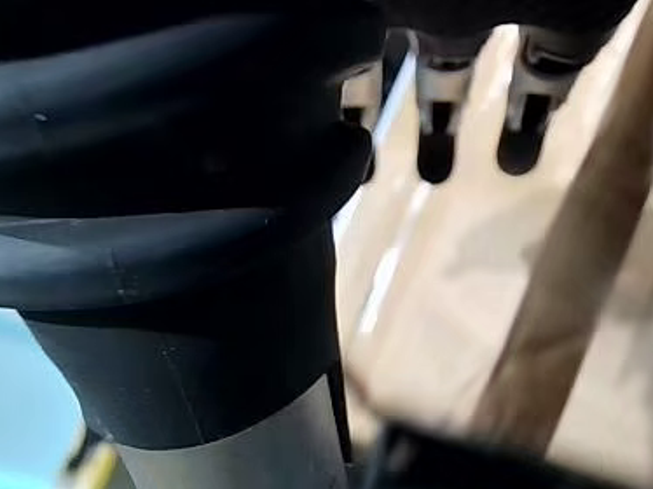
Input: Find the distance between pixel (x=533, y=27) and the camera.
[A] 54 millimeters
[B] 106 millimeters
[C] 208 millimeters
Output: B
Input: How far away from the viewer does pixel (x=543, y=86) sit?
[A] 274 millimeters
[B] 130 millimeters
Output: B
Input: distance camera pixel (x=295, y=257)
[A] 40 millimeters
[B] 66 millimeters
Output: B
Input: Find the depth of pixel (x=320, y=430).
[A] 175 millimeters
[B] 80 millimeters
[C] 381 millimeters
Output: B
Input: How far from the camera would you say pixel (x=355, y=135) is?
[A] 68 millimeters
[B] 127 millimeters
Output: A
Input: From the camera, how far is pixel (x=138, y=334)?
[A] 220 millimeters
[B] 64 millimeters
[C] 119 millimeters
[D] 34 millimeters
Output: B
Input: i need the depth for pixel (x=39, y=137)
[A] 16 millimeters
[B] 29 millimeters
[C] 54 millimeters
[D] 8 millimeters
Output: C
